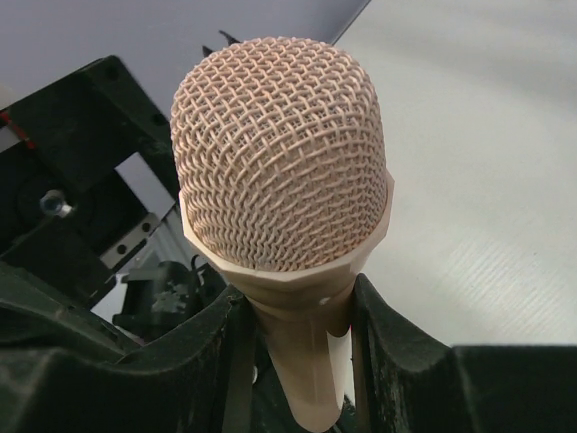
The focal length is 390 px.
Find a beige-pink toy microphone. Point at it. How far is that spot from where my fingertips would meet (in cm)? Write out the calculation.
Where the fingertips would meet: at (306, 280), depth ≈ 14.9 cm
Beige-pink toy microphone: at (287, 183), depth ≈ 7.4 cm
Forward = object depth − fingertip depth = 7.4 − 14.9 = -7.5 cm
Right of the fingertips ≈ -0.1 cm
Down from the fingertips ≈ -2.8 cm
Straight-line distance = √(forward² + right² + down²) = √((-7.5)² + (-0.1)² + (-2.8)²) = 8.0 cm
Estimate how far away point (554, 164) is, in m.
0.380
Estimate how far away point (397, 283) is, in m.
0.421
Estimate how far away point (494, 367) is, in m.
0.033
